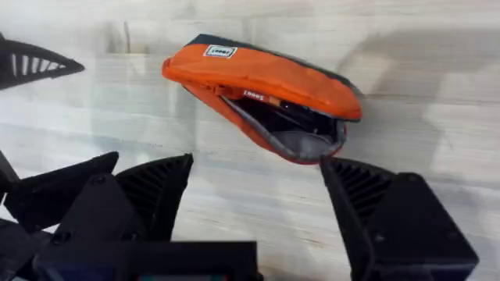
Prompt: How wide does the hand have to open to take the orange bag (inches)? Digits only.
Response: 4

Prompt: The orange bag is how far from the camera (inches)? Digits only.
Response: 11

Prompt: How long is the orange bag from one end to the other (inches)? Digits only.
Response: 9

